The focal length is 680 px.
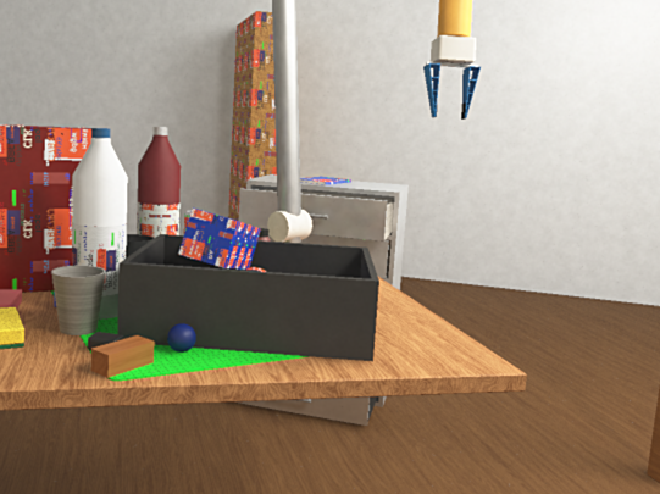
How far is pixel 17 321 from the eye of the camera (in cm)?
98.0

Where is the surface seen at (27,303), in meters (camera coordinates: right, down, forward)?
(-0.533, 0.100, 1.168)

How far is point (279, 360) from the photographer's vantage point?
99.2 cm

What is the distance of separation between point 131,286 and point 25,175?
1.212ft

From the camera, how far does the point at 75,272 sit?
1.059 metres

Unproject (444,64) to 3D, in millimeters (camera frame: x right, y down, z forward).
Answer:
(213, -342, 1292)

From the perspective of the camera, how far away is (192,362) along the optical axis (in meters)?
0.947

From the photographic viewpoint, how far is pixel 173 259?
4.057ft

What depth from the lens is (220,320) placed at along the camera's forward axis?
3.280ft

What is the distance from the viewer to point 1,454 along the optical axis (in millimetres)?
1833

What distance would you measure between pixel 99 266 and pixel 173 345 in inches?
8.73

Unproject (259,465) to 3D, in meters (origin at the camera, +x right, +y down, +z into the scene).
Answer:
(-0.198, 0.605, 1.912)

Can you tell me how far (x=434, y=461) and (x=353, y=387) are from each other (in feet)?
3.914

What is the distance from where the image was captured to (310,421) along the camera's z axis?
221.5cm

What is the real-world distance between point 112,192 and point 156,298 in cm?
20.6

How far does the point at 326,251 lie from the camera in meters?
1.237

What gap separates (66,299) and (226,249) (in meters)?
0.251

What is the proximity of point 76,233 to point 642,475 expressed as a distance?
1763 millimetres
